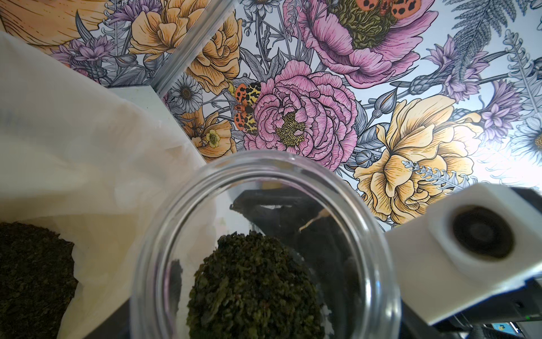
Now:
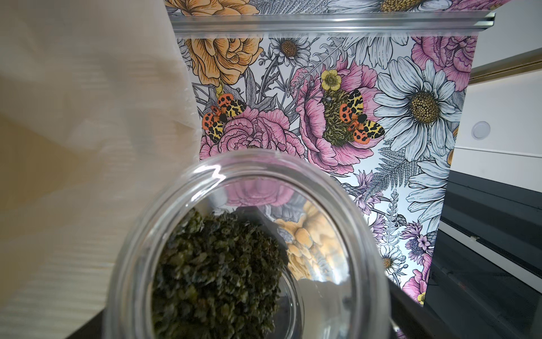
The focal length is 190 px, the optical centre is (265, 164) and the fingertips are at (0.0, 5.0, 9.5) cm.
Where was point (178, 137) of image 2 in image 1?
[177, 160]
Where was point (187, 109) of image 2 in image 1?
[166, 132]
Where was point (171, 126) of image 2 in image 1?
[168, 155]
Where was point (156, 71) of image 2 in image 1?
[122, 124]
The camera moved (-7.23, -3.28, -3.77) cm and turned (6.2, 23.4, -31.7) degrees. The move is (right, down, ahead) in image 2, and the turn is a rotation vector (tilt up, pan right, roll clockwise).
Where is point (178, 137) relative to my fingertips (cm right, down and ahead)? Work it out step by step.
Same point in image 1: (177, 160)
Lens distortion: small
Corrected for the turn = (177, 160) rotated by (-6.2, -23.4, 31.7) degrees = (76, 96)
Shift in x = 76 − 178 = -102 px
Pixels from centre = 76 − 265 = -189 px
Depth = (focal length × move right − pixels from centre × move ahead) ÷ shift = (190 × (-7.23) − (-189) × (-3.77)) ÷ (-102) = (-1373.7 − 712.53) ÷ (-102) = -2086.23 ÷ (-102) = 20.5 cm
Right of the camera ≈ -9.3 cm
Down from the camera ≈ -2.7 cm
Offset = (right, down, depth) − fingertips = (-9.3, -2.7, 20.5) − (0.0, 5.0, 9.5) = (-9.3, -7.7, 11.0) cm
Between the fingers? no
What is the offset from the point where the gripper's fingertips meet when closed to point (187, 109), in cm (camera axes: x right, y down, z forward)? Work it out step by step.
Same point in image 1: (166, 132)
Lens distortion: small
Corrected for the turn = (166, 132) rotated by (-6.2, -23.4, 31.7) degrees = (86, 58)
Shift in x = 86 − 187 = -101 px
Pixels from centre = 86 − 265 = -179 px
Depth = (focal length × move right − pixels from centre × move ahead) ÷ shift = (190 × (-7.23) − (-179) × (-3.77)) ÷ (-101) = (-1373.7 − 674.83) ÷ (-101) = -2048.53 ÷ (-101) = 20.3 cm
Right of the camera ≈ -8.3 cm
Down from the camera ≈ -5.4 cm
Offset = (right, down, depth) − fingertips = (-8.3, -5.4, 20.3) − (0.0, 5.0, 9.5) = (-8.3, -10.4, 10.8) cm
Between the fingers? no
